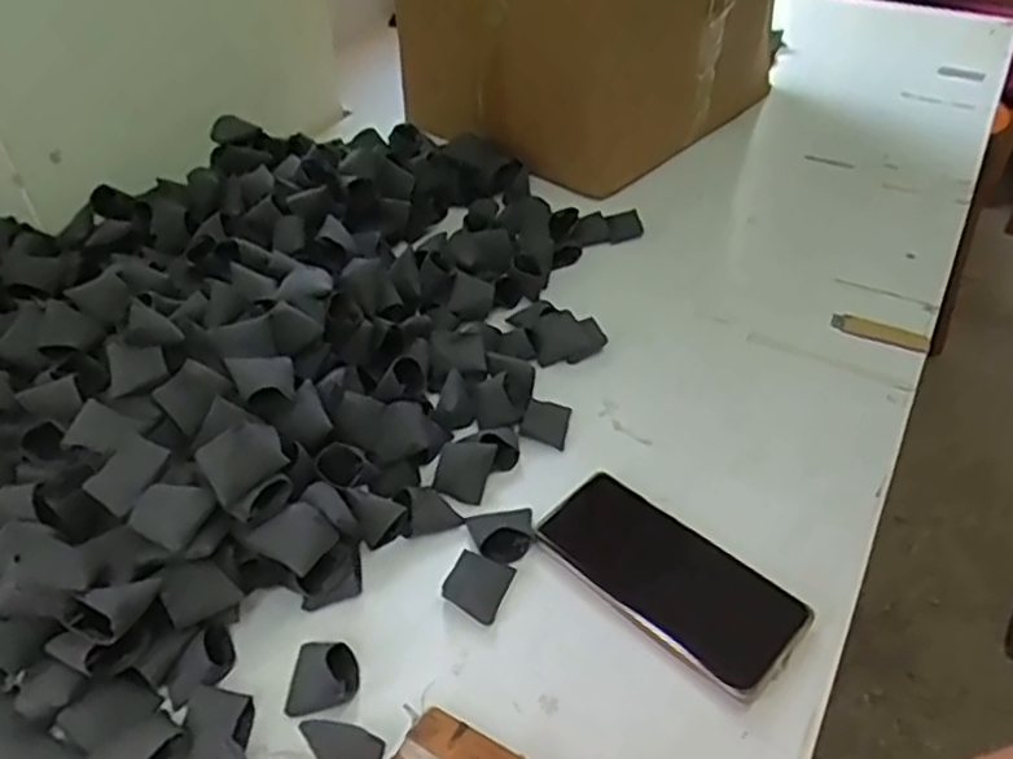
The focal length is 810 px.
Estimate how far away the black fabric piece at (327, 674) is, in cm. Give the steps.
Edges: (291, 680), (360, 680)
True size across the view: about 3.8 cm
Apparent size = 360 - 291 = 69 px
Depth = focal length * true size / apparent size = 810 * 3.8 / 69 = 44.6 cm
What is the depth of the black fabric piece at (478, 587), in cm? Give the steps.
Edges: (504, 564), (478, 622)
True size across the view: about 3.8 cm
Apparent size = sqrt((504 - 478)^2 + (622 - 564)^2) = 64 px
Depth = focal length * true size / apparent size = 810 * 3.8 / 64 = 48.1 cm
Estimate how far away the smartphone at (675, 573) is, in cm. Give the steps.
Edges: (563, 500), (786, 660)
True size across the view: about 16.9 cm
Apparent size = sqrt((786 - 563)^2 + (660 - 500)^2) = 274 px
Depth = focal length * true size / apparent size = 810 * 16.9 / 274 = 50.0 cm
